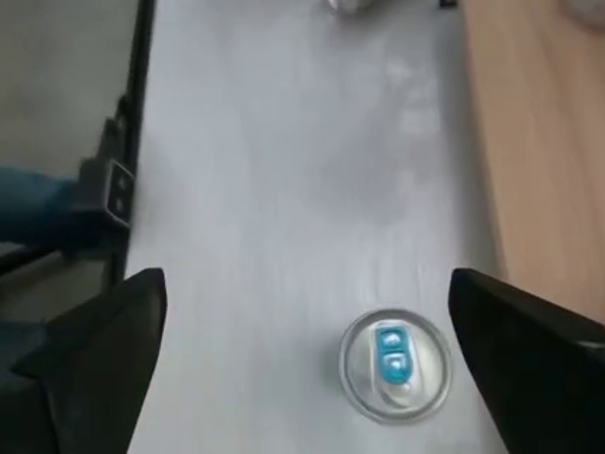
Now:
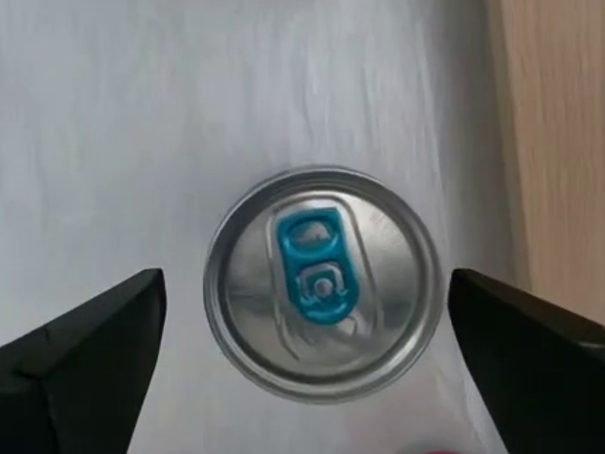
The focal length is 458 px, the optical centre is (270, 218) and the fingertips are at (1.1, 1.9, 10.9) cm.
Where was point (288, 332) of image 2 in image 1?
[374, 385]
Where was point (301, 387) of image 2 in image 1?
[377, 416]
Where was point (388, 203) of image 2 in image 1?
[428, 329]
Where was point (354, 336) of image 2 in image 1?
[409, 393]
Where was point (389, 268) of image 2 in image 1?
[428, 362]
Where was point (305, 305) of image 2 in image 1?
[385, 372]
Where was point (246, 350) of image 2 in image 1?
[352, 390]
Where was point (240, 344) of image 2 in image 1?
[350, 387]
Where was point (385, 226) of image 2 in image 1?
[427, 340]
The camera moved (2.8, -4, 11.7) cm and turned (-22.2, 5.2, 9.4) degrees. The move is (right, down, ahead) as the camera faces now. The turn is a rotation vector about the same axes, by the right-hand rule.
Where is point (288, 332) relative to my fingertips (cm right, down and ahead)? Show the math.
Match in image 1: (374, 385)
Lens distortion: small
With the camera's turn undone = (374, 385) rotated by (22.2, -5.2, -9.4) degrees = (336, 186)
Parallax in y = 186 - 332 = -146 px
Pixels from centre = 186 - 218 = -32 px
Depth = (focal length * move down - pixels from centre * move ahead) / parallax = (458 * (-4) - (-32) * 11.7) / (-146) = (-1832 - (-374.4)) / (-146) = -1457.6 / (-146) = 10.0 cm
Right of the camera = (x - centre x) * depth / focal length = (288 - 270) * 10.0 / 458 = 0.4 cm
Down from the camera = (y - centre y) * depth / focal length = (332 - 218) * 10.0 / 458 = 2.5 cm
From the fingertips = (right, down, depth) - fingertips = (0.4, 2.5, 10.0) - (1.1, 1.9, 10.9) = (-0.7, 0.6, -0.9) cm
Would closing now pinch that exact spot? yes
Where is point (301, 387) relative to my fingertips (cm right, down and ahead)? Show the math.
Match in image 1: (377, 416)
Lens distortion: small
With the camera's turn undone = (377, 416) rotated by (22.2, -5.2, -9.4) degrees = (341, 212)
Parallax in y = 212 - 387 = -175 px
Pixels from centre = 212 - 218 = -6 px
Depth = (focal length * move down - pixels from centre * move ahead) / parallax = (458 * (-4) - (-6) * 11.7) / (-175) = (-1832 - (-70.2)) / (-175) = -1761.8 / (-175) = 10.1 cm
Right of the camera = (x - centre x) * depth / focal length = (301 - 270) * 10.1 / 458 = 0.7 cm
Down from the camera = (y - centre y) * depth / focal length = (387 - 218) * 10.1 / 458 = 3.7 cm
From the fingertips = (right, down, depth) - fingertips = (0.7, 3.7, 10.1) - (1.1, 1.9, 10.9) = (-0.4, 1.8, -0.8) cm
Would closing now pinch that exact spot? maybe
